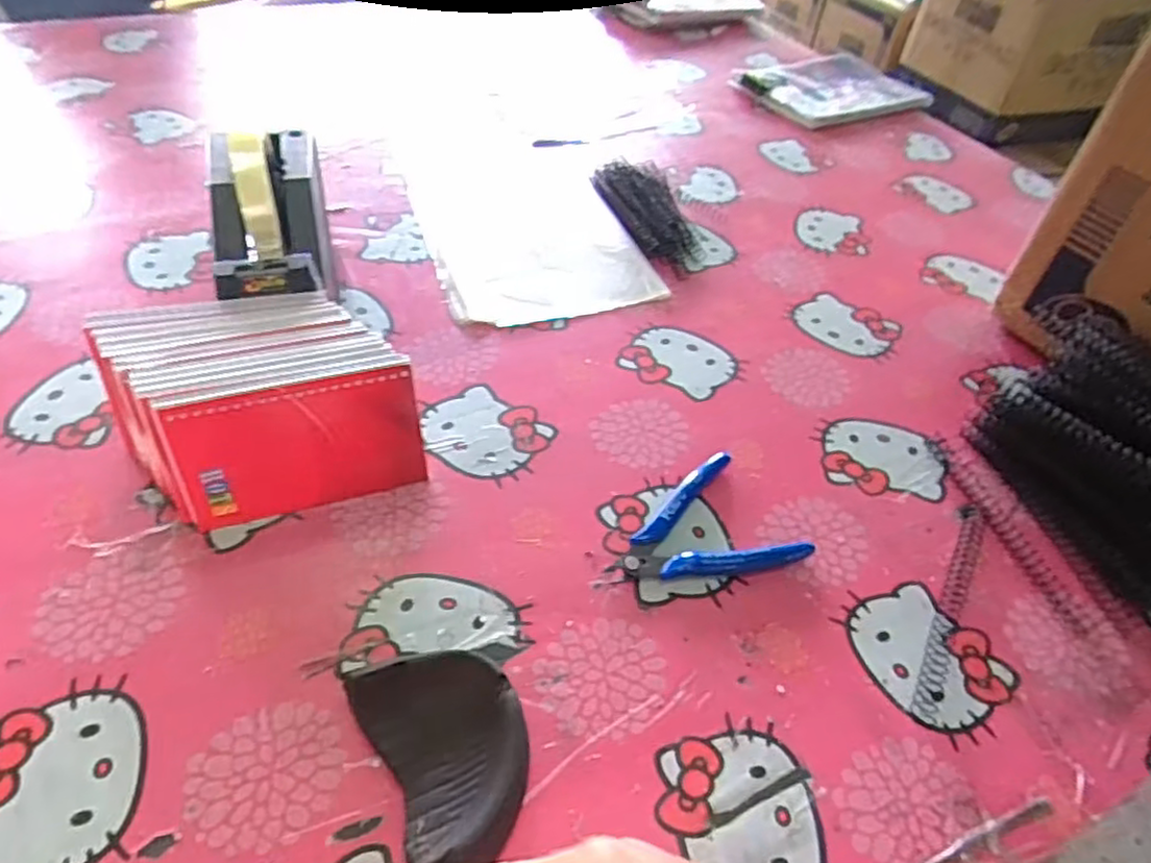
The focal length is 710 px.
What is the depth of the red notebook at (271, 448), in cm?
40.6
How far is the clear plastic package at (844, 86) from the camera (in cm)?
94.7
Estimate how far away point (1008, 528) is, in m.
0.446
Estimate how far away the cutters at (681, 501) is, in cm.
42.0
